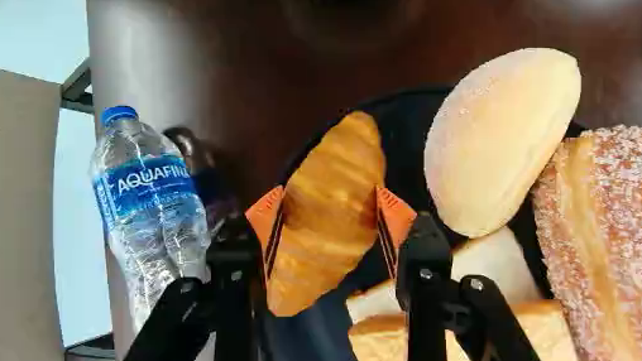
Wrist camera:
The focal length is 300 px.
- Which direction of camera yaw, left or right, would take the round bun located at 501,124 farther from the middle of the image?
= left
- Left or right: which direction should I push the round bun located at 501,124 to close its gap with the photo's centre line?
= left
